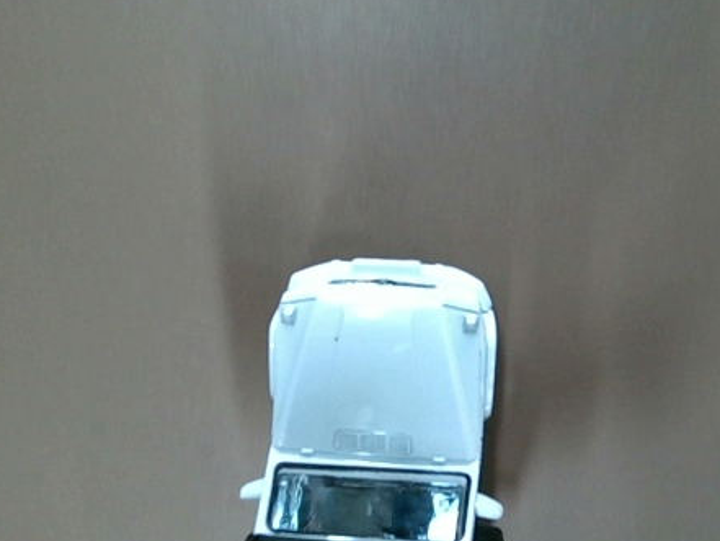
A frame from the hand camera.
point-to-point distance the jeep at (379, 391)–the point at (635, 79) = 9.4 cm.
Euclidean the point at (436, 293)–the point at (497, 411) = 4.4 cm.
the jeep at (379, 391) z distance from camera = 13.9 cm.
nearer item, the point at (436, 293) vs the point at (497, 411) = The point at (436, 293).
the point at (23, 144) z distance from camera = 17.2 cm.
line length the point at (268, 103) to the point at (715, 350) = 12.8 cm.
sensor-to-point at (311, 393) distance = 14.1 cm.
